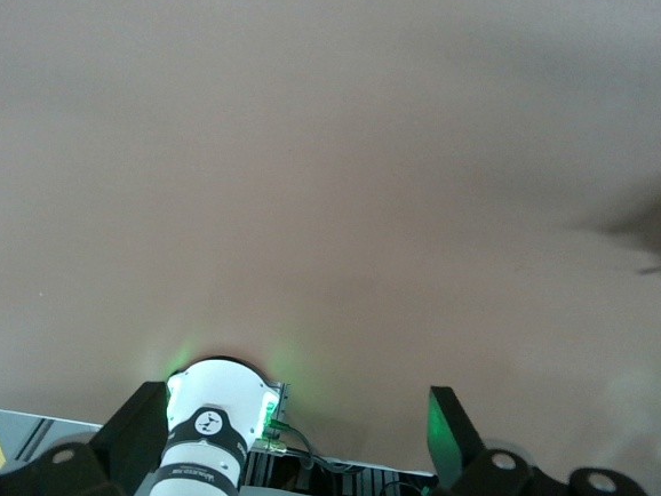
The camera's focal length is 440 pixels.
what is distance of the point at (x=352, y=319) to the camera Answer: Roughly 0.647 m
What is the depth value of the point at (x=110, y=415)? Answer: Roughly 0.811 m
I need the actual distance from the point at (x=352, y=319) to the point at (x=110, y=415), not the on-screen one. Answer: Roughly 0.512 m
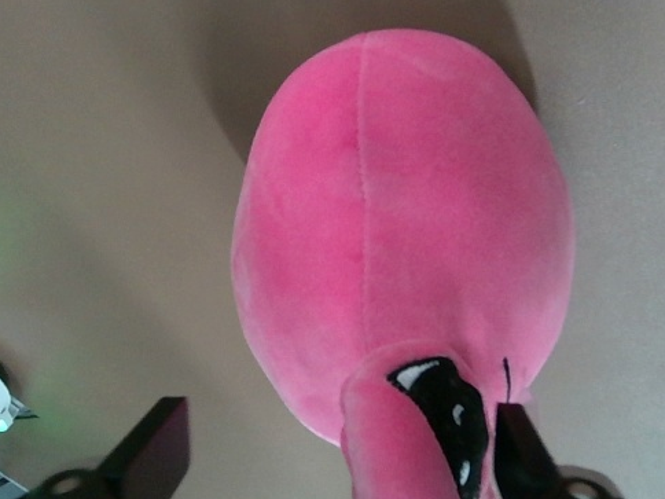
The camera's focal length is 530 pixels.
what is distance of the point at (x=558, y=147) to the camera Answer: Roughly 0.238 m
What is the depth value of the point at (x=315, y=347)? Answer: Roughly 0.162 m
I need the actual distance from the point at (x=51, y=135) to the point at (x=429, y=237), not the on-screen one. Answer: Roughly 0.251 m
